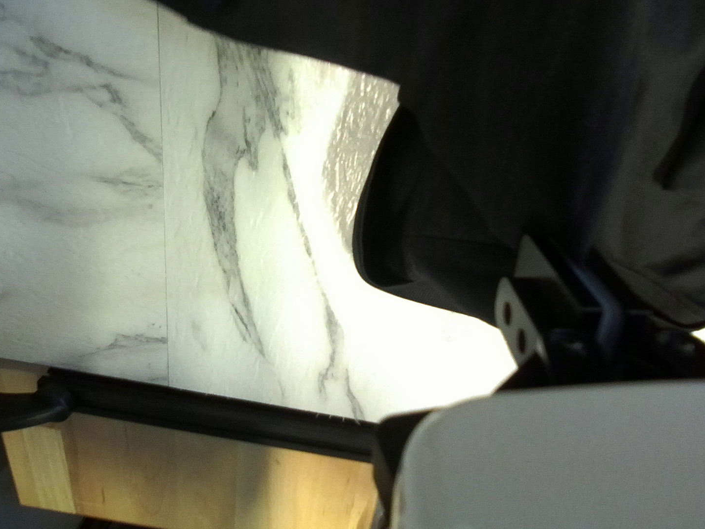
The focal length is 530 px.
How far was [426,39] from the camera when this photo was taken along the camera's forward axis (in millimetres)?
202

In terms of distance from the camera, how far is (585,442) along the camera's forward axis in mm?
70

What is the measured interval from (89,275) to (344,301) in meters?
0.151

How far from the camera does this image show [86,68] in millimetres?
251

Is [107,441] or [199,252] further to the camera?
[107,441]

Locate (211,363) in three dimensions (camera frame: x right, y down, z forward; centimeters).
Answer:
(-8.9, 6.3, 33.1)

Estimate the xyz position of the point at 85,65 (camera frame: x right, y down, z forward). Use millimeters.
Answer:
(-127, -95, 250)

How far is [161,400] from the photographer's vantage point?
34.1 cm

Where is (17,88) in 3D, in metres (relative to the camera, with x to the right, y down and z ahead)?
(-0.165, -0.087, 0.257)

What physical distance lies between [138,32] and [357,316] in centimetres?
18.1

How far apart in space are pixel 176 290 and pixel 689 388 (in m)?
0.274

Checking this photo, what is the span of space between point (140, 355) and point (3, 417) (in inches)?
3.47

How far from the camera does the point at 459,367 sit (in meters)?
0.318

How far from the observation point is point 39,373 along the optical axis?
13.69 inches

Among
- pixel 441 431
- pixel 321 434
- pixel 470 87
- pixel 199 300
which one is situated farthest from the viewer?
pixel 321 434

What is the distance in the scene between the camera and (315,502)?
15.61 inches

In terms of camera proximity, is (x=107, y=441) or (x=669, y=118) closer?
(x=669, y=118)

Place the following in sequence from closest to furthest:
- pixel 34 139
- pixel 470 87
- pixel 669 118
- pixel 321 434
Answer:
pixel 470 87
pixel 669 118
pixel 34 139
pixel 321 434

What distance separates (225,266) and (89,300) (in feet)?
0.301

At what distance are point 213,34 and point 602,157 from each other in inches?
6.86

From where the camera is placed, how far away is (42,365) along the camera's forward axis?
13.52 inches

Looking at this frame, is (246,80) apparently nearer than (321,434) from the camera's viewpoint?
Yes

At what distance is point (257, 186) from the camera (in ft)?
0.897
